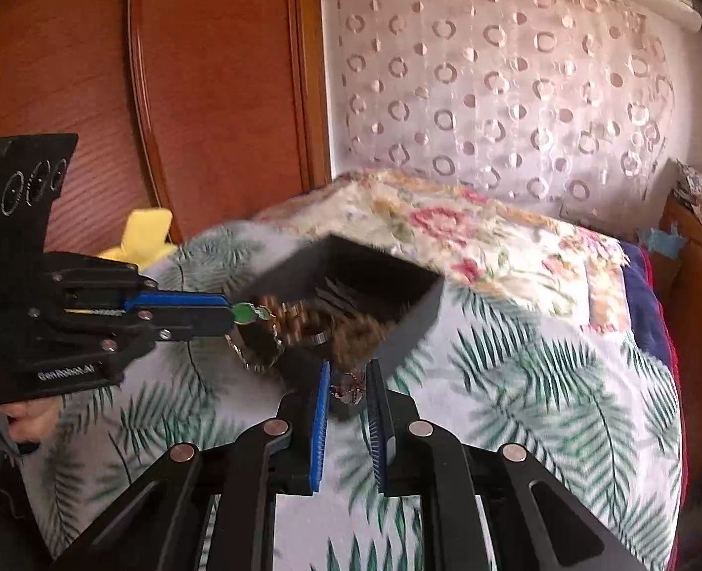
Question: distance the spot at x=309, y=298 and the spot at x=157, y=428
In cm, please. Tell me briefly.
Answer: Approximately 19 centimetres.

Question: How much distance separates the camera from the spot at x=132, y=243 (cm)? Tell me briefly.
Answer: 53 centimetres.

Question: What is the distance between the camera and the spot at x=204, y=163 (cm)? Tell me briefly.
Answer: Looks like 88 centimetres.

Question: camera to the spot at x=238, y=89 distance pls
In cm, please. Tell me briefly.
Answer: I'd say 87 centimetres.

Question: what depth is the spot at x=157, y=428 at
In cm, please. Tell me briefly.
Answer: It's roughly 19 centimetres from the lens.

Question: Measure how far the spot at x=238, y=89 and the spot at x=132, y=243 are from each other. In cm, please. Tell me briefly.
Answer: Just about 70 centimetres.

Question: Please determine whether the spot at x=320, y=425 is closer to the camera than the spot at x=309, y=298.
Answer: Yes.

